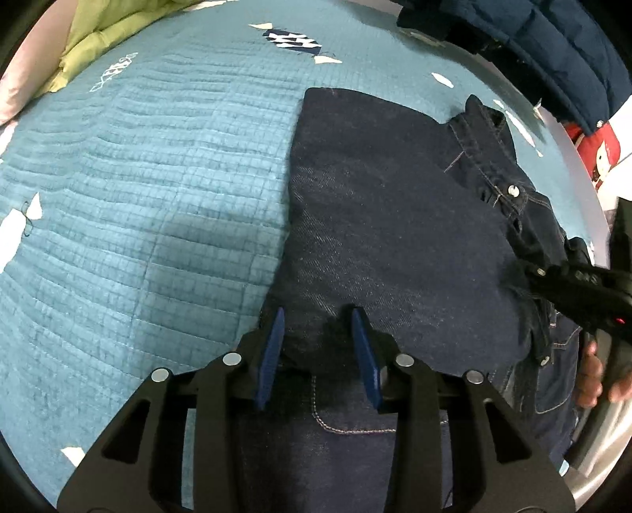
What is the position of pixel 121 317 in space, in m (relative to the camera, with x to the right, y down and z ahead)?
(-0.117, 0.037, 0.107)

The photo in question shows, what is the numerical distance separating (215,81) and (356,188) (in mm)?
181

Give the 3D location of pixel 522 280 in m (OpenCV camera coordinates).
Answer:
(0.186, 0.023, 0.159)

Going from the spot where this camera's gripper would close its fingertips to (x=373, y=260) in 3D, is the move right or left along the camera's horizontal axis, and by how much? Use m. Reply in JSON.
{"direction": "right", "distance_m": 0.033}

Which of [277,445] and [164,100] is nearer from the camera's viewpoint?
[277,445]

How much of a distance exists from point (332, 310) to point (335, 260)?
28 mm

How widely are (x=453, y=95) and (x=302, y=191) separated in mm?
347

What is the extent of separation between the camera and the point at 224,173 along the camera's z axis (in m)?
0.151

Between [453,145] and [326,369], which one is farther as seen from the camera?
[453,145]

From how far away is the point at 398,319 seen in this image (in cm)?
13.0

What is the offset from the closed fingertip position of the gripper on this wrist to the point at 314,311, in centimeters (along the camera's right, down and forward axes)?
(-0.1, -0.5, -0.6)

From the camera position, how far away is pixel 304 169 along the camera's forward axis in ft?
0.491

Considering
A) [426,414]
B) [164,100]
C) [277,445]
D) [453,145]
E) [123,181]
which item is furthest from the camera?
[453,145]

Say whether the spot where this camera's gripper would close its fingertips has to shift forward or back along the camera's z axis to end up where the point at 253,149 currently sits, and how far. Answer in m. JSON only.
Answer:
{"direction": "forward", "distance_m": 0.030}

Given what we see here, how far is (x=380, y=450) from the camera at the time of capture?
0.354 ft

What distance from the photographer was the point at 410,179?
0.165 m

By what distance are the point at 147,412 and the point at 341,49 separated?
15.70 inches

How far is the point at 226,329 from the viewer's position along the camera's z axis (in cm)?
12.3

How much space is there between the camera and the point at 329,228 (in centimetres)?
13.8

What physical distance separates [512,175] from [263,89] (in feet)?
0.895

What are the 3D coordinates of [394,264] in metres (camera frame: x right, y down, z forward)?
(0.046, 0.006, 0.139)

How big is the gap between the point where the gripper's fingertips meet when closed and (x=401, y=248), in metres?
0.067

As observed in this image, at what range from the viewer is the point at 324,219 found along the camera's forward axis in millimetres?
139

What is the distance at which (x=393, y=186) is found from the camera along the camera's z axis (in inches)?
6.26

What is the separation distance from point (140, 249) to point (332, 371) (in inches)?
5.33

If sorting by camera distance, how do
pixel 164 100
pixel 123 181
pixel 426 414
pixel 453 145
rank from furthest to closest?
1. pixel 453 145
2. pixel 164 100
3. pixel 123 181
4. pixel 426 414

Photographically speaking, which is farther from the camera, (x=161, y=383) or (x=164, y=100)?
(x=164, y=100)
